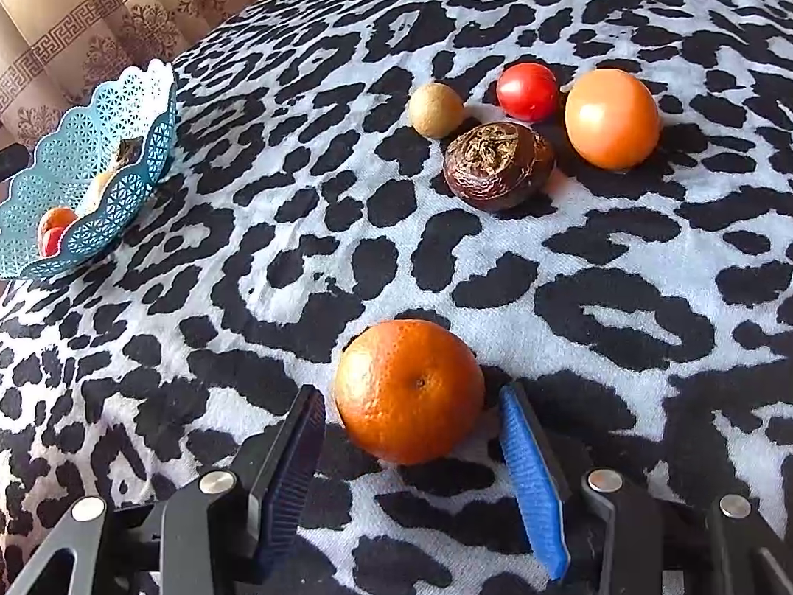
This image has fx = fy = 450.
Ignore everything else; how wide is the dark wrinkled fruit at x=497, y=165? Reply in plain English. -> The dark wrinkled fruit at x=497, y=165: about 0.040 meters.
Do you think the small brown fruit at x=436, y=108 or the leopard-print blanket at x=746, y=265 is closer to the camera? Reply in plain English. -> It looks like the leopard-print blanket is nearer.
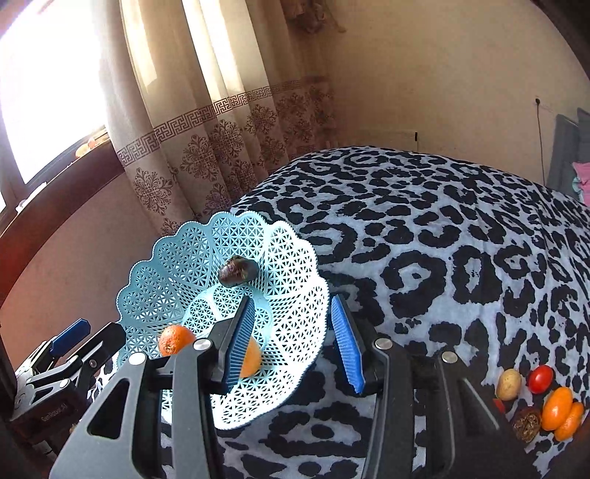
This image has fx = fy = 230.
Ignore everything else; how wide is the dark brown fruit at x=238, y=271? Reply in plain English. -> The dark brown fruit at x=238, y=271: about 0.030 meters.
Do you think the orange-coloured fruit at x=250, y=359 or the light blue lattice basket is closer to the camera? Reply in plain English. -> It looks like the orange-coloured fruit is nearer.
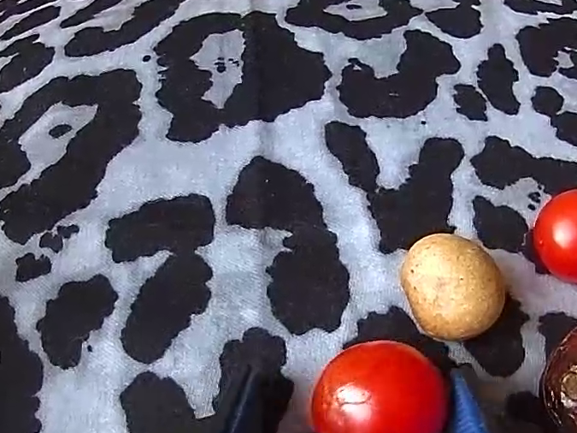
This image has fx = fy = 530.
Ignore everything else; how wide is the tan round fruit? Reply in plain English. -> The tan round fruit: about 0.024 meters.
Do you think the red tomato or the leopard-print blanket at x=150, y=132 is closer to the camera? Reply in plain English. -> It looks like the red tomato is nearer.
